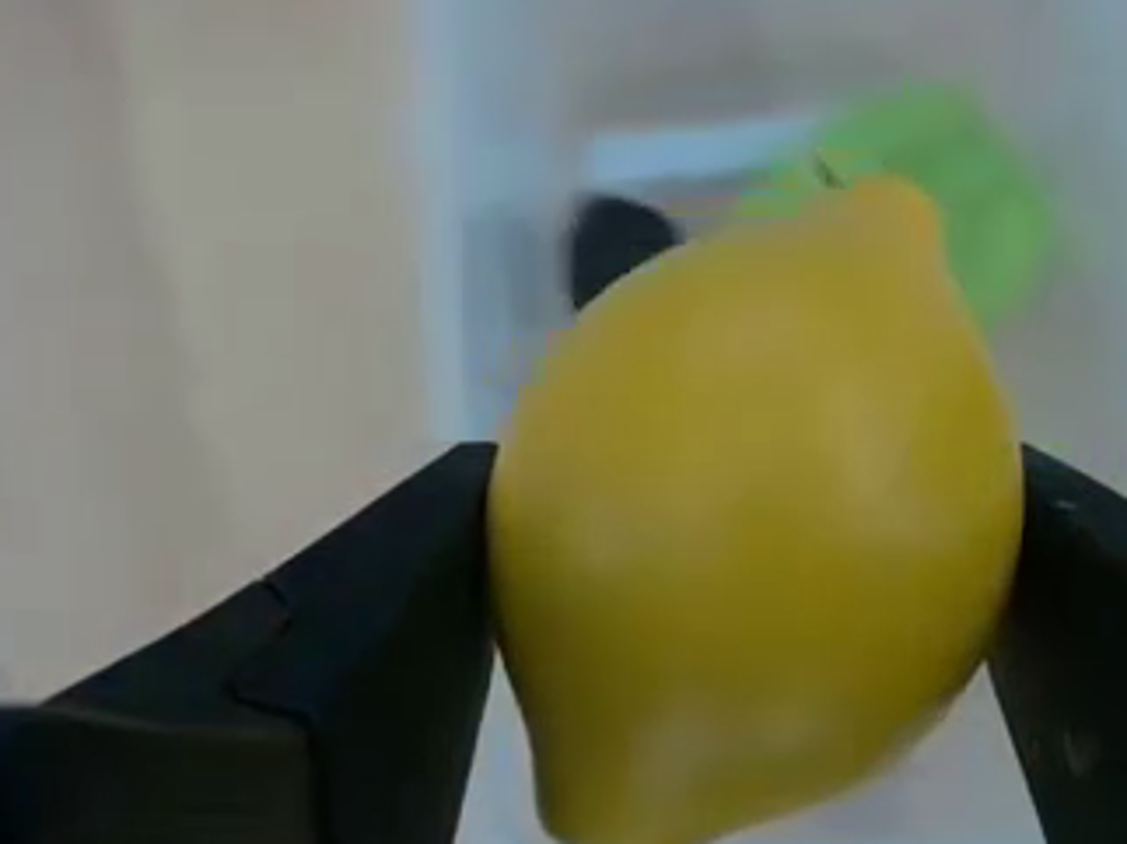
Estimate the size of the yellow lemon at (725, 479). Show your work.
True span ≈ 4.2 cm
Edge pixels: (646, 267), (841, 788)
Apparent span = sqrt((841 - 646)^2 + (788 - 267)^2) = 556 px
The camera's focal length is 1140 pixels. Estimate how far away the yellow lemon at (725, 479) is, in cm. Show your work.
Distance from the camera = focal length * true span / apparent span = 1140 * 4.2 / 556 = 8.6 cm
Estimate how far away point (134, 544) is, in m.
0.25
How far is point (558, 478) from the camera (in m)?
0.09
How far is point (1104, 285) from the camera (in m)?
0.25
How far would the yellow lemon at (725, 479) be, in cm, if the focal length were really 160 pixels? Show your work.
Distance from the camera = focal length * true span / apparent span = 160 * 4.2 / 556 = 1.2 cm
